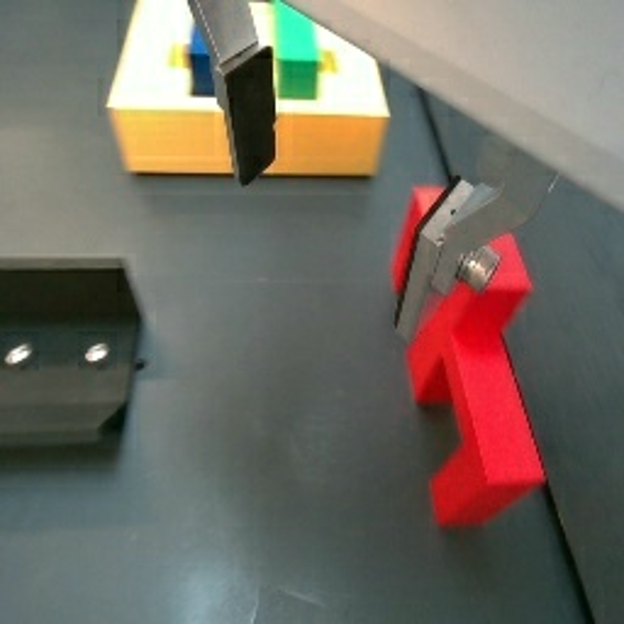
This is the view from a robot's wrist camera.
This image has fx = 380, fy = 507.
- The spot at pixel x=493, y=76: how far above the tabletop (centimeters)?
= 21.2
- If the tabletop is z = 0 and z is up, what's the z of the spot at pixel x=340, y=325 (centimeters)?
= 0.0
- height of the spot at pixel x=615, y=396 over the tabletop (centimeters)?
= 4.7
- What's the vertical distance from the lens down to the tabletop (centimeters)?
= 24.4
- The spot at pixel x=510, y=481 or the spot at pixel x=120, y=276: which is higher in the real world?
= spot at pixel x=510, y=481
